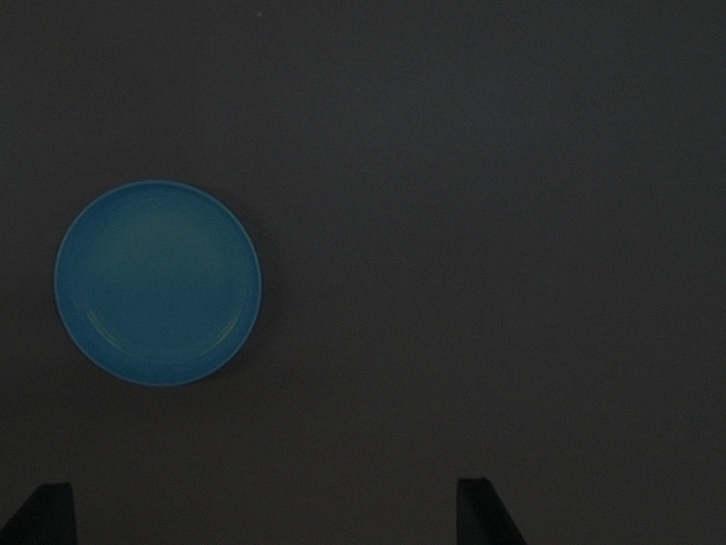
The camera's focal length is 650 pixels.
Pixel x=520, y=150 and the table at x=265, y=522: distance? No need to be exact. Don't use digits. four hundred fifty-one millimetres
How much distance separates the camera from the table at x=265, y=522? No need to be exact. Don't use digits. six hundred sixty-four millimetres
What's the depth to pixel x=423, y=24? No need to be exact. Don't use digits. six hundred eight millimetres
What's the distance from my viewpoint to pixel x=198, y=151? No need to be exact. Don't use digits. six hundred eight millimetres
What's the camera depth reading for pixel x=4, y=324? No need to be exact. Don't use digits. six hundred seventeen millimetres
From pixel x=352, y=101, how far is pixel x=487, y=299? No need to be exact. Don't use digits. two hundred thirty-two millimetres
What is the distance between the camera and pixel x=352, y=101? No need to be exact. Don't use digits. six hundred thirteen millimetres
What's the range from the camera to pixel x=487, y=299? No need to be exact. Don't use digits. six hundred forty-nine millimetres
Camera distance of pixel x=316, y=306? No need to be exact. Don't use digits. six hundred thirty-seven millimetres
